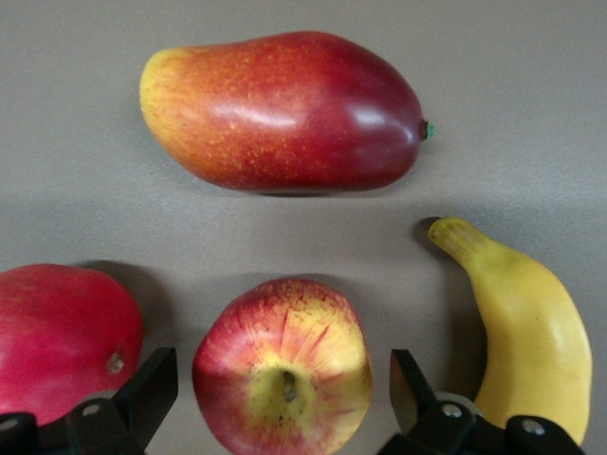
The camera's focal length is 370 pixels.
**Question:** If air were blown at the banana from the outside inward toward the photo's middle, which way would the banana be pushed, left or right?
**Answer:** Left.

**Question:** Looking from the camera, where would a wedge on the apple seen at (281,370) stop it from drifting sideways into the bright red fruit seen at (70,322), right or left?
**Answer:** Left.

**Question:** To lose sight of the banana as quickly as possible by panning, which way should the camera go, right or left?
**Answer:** Left.

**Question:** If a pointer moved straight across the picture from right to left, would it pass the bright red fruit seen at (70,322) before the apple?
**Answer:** No.

